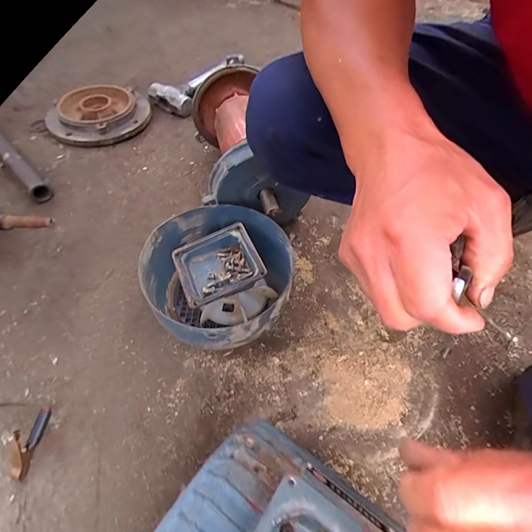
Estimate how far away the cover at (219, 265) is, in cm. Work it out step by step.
Opposite edges: (180, 283), (256, 249)
Real size ≈ 13.1 cm
Size in the image = √((256 - 180)² + (283 - 249)²) = 83 px
Focal length ≈ 330 px
Depth = focal length · real size / size in the image = 330 · 13.1 / 83 = 52.1 cm
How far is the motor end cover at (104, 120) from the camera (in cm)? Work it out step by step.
Opposite edges: (45, 116), (151, 116)
Real size ≈ 27.0 cm
Size in the image = 151 - 45 = 106 px
Depth = focal length · real size / size in the image = 330 · 27.0 / 106 = 84.1 cm
